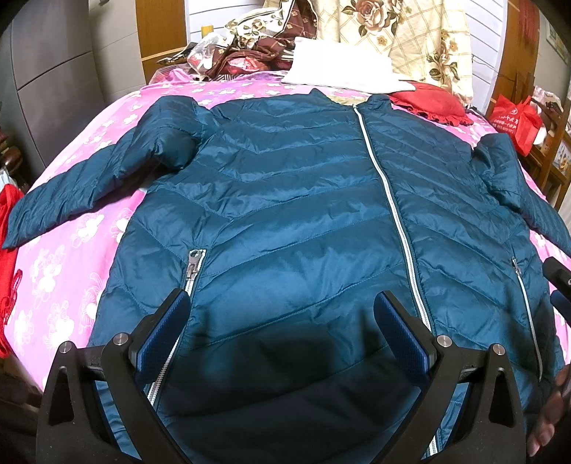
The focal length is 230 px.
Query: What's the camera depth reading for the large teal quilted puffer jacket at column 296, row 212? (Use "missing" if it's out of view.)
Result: 19.5 cm, roughly.
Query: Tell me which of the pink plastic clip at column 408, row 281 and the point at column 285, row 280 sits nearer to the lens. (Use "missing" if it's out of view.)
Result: missing
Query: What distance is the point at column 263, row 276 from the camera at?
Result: Looks like 15.7 cm.
